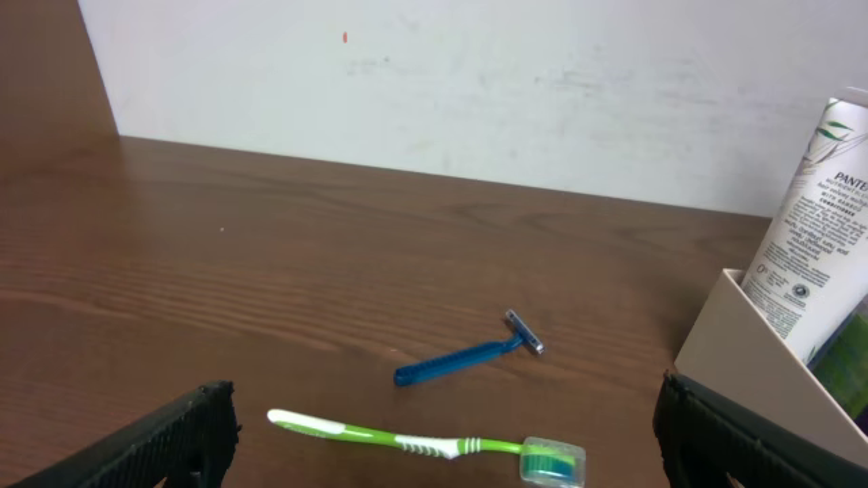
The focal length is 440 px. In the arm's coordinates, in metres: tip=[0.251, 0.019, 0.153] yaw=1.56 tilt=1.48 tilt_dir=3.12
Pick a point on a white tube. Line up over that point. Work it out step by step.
White tube: pixel (806, 278)
Where the gripper would land: below the picture
Offset right in the picture ≈ 0.212 m
Offset up in the picture ≈ 0.133 m
Picture right, in the arm's axes = (cos(yaw), sin(yaw)) = (cos(1.56), sin(1.56)) = (0.011, 1.000)
Picture up, in the arm's axes = (-sin(yaw), cos(yaw)) = (-1.000, 0.011)
Move = offset right × picture right + offset up × picture up = 0.212 × (0.011, 1.000) + 0.133 × (-1.000, 0.011) = (-0.131, 0.213) m
Goal = tip + move = (0.251, 0.019) + (-0.131, 0.213) = (0.120, 0.232) m
Length of the move = √((-0.131)² + 0.213²) = 0.250 m
Lined up before the move (within 0.02 m)? 0.250 ≥ 0.02, so no
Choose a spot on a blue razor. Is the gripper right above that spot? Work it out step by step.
Blue razor: pixel (438, 366)
Where the gripper would land: below the picture
Offset right in the picture ≈ 0.020 m
Offset up in the picture ≈ 0.160 m
Picture right, in the arm's axes = (cos(yaw), sin(yaw)) = (cos(1.56), sin(1.56)) = (0.011, 1.000)
Picture up, in the arm's axes = (-sin(yaw), cos(yaw)) = (-1.000, 0.011)
Move = offset right × picture right + offset up × picture up = 0.020 × (0.011, 1.000) + 0.160 × (-1.000, 0.011) = (-0.160, 0.022) m
Goal = tip + move = (0.251, 0.019) + (-0.160, 0.022) = (0.091, 0.041) m
Length of the move = √((-0.160)² + 0.022²) = 0.162 m
Lined up (within 0.02 m)? 0.162 ≥ 0.02, so no
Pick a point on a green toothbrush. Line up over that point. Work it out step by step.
Green toothbrush: pixel (552, 460)
Where the gripper would land: below the picture
Offset right in the picture ≈ 0.085 m
Offset up in the picture ≈ 0.088 m
Picture right, in the arm's axes = (cos(yaw), sin(yaw)) = (cos(1.56), sin(1.56)) = (0.011, 1.000)
Picture up, in the arm's axes = (-sin(yaw), cos(yaw)) = (-1.000, 0.011)
Move = offset right × picture right + offset up × picture up = 0.085 × (0.011, 1.000) + 0.088 × (-1.000, 0.011) = (-0.087, 0.086) m
Goal = tip + move = (0.251, 0.019) + (-0.087, 0.086) = (0.164, 0.105) m
Length of the move = √((-0.087)² + 0.086²) = 0.122 m
Lined up before the move (within 0.02 m)? 0.122 ≥ 0.02, so no
